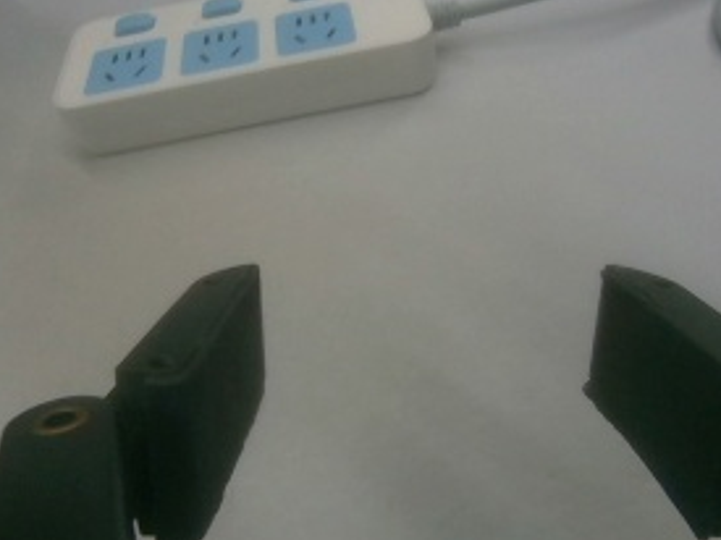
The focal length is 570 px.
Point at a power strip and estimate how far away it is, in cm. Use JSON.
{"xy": [289, 48], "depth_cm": 24.3}
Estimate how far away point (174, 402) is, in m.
0.067
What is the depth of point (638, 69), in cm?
25.7
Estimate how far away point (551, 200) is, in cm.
21.9
